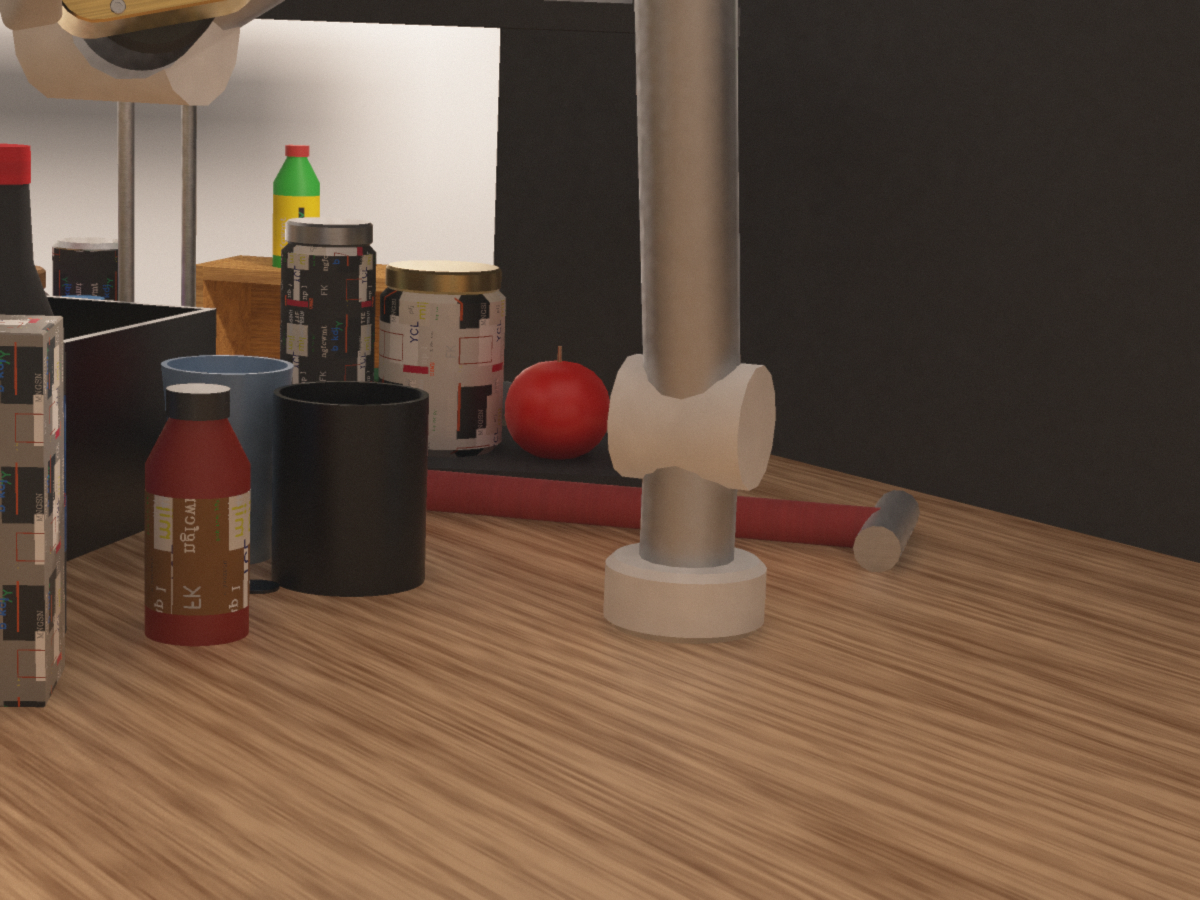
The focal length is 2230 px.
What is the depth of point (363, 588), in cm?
115.9
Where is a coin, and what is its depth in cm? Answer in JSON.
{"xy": [263, 586], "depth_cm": 116.5}
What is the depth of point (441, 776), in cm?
88.4
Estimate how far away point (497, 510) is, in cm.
135.3
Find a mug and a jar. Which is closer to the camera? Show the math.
Mug: pixel (349, 488), depth ≈ 114.8 cm
Jar: pixel (328, 299), depth ≈ 145.7 cm
Compare the depths: 114.8 < 145.7
Answer: mug
